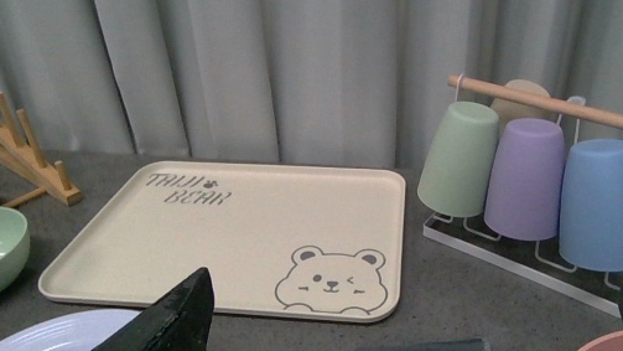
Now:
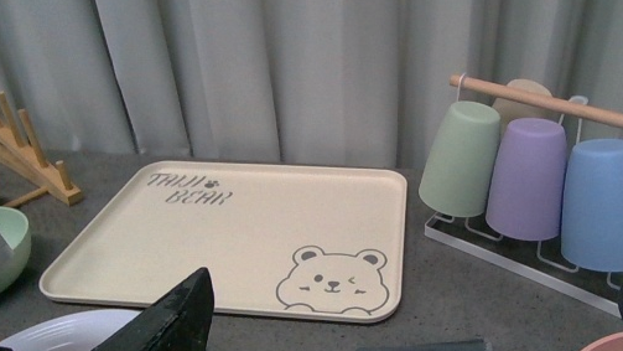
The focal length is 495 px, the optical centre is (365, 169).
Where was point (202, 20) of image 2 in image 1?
[201, 20]
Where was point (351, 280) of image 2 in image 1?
[349, 280]
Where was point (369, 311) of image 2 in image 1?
[368, 311]
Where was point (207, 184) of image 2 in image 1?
[206, 184]
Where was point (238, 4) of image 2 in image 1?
[237, 4]
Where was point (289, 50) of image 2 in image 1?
[287, 50]
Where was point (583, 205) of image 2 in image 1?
[581, 205]
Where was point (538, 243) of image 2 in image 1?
[536, 243]
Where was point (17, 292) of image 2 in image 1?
[16, 292]
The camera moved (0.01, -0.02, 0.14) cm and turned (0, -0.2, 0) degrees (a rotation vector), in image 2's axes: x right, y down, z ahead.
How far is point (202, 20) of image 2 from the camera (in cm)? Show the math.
In image 1: (201, 20)
Lens distortion: small
Corrected for the turn = (201, 20) rotated by (0, 0.2, 0) degrees = (203, 20)
Parallax in x = 203 - 202 = 1 px, too small to triangulate
Depth ≈ 63.2 cm
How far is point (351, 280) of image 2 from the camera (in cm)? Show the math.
In image 1: (349, 280)
Lens distortion: small
Corrected for the turn = (349, 280) rotated by (0, 0.2, 0) degrees = (351, 280)
Parallax in x = 351 - 351 = 0 px, too small to triangulate
Depth ≈ 52.1 cm
